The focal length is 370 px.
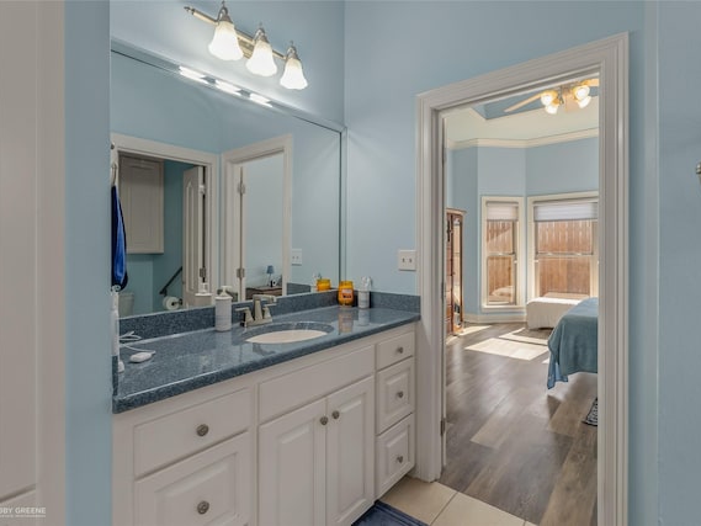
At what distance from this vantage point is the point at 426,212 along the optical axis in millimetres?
1949

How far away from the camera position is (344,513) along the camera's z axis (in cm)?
154

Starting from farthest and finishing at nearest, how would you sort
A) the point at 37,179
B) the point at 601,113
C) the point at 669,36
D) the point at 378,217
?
the point at 378,217, the point at 601,113, the point at 37,179, the point at 669,36

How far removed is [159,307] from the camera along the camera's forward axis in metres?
1.55

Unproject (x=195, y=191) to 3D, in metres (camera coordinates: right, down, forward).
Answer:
(-0.72, -0.33, 1.71)

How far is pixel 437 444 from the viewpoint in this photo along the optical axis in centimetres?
199

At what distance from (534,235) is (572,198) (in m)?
0.79

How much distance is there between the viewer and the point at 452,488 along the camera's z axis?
6.21ft

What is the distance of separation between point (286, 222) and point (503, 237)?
16.4ft

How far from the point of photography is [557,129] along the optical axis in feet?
19.1

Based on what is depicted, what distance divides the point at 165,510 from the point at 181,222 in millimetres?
1124

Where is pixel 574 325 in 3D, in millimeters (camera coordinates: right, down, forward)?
(1775, 497, 2891)

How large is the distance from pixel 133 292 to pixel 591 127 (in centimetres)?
649

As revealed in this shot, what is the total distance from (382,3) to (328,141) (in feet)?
2.78

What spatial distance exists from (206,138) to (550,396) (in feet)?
10.4

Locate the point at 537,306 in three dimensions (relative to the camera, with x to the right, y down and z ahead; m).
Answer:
(2.82, 0.65, 5.50)

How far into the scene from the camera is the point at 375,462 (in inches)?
67.3

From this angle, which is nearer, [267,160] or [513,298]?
[267,160]

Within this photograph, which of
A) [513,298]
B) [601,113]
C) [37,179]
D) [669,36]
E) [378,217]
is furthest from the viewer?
[513,298]

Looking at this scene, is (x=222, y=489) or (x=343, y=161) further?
(x=343, y=161)

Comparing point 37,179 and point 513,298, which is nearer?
point 37,179

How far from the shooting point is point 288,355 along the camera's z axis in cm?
126

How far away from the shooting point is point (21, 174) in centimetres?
71
